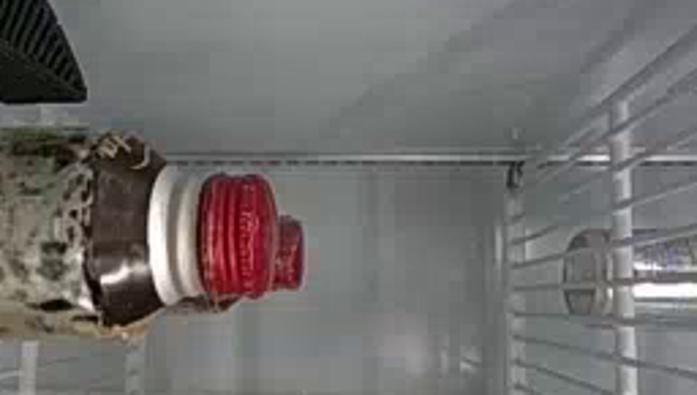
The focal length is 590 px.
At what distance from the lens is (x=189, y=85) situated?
0.297m

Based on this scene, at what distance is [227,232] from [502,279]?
1.106ft

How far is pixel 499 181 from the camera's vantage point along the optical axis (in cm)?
47.0

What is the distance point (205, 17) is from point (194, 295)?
0.368 ft

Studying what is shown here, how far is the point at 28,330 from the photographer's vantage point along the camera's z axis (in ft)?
0.509

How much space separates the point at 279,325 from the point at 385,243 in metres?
0.105

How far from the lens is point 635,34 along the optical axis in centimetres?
24.7

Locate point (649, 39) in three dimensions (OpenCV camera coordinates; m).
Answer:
(0.119, -0.063, 0.253)

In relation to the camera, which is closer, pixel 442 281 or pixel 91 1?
pixel 91 1

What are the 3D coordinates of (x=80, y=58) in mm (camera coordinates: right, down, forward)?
(-119, -62, 258)

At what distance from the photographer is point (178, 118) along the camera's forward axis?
347 mm

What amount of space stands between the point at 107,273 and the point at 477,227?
355 millimetres

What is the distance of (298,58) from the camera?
0.877 ft

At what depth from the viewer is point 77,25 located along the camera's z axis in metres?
0.229

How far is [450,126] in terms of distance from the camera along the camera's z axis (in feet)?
1.210

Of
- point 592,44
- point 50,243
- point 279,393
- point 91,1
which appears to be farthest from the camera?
point 279,393

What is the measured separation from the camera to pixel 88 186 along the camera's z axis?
0.150 meters

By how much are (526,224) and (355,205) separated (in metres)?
0.128

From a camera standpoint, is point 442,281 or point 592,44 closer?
point 592,44

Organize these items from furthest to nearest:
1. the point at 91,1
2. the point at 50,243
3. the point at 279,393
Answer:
1. the point at 279,393
2. the point at 91,1
3. the point at 50,243

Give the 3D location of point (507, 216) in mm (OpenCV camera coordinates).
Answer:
(113, 15, 439)

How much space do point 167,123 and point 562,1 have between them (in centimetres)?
23.2

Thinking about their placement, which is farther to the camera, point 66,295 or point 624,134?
point 624,134
